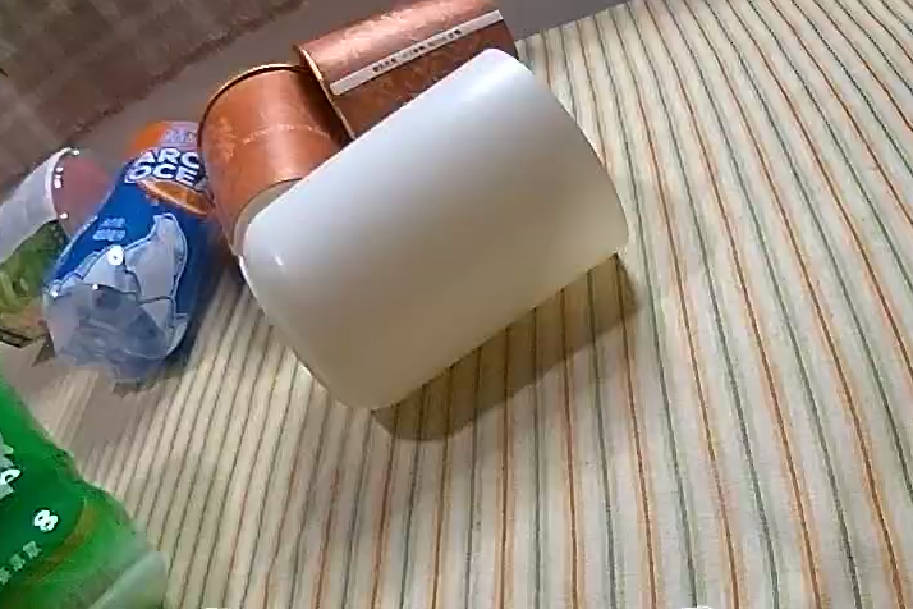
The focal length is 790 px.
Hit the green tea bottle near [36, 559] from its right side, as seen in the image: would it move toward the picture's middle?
No
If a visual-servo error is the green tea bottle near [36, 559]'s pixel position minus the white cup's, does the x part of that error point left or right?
Left
